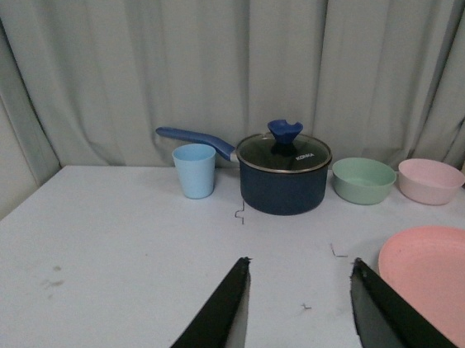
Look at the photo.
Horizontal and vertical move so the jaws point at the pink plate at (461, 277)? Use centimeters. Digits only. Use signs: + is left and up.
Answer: -25.7, -25.2
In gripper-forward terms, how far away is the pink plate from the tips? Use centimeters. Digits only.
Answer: 24.5
